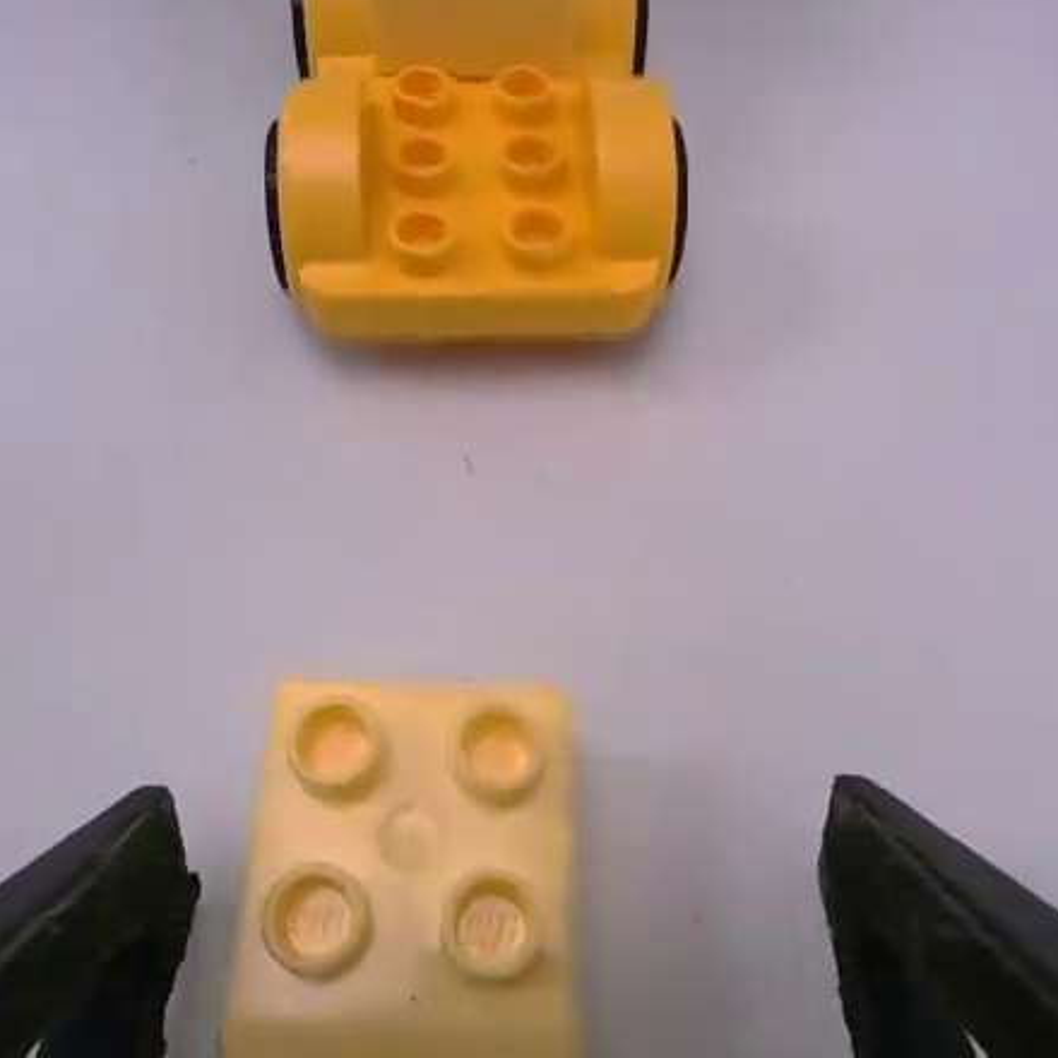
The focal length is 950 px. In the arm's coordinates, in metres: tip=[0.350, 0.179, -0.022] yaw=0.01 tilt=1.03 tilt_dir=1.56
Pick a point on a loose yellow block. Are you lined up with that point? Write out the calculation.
Loose yellow block: at (412, 837)
Spot straight below the gripper: (505, 837)
Offset right in the picture ≈ -0.009 m
Offset up in the picture ≈ -0.001 m
Picture right, in the arm's axes = (cos(yaw), sin(yaw)) = (cos(0.01), sin(0.01)) = (1.000, 0.010)
Picture up, in the arm's axes = (-sin(yaw), cos(yaw)) = (-0.010, 1.000)
Move = offset right × picture right + offset up × picture up = -0.009 × (1.000, 0.010) + (-0.001) × (-0.010, 1.000) = (-0.009, -0.001) m
Target = tip + move = (0.350, 0.179) + (-0.009, -0.001) = (0.341, 0.178) m
Distance to move = √((-0.009)² + (-0.001)²) = 0.009 m
Lined up (within 0.02 m)? 0.009 < 0.02, so yes
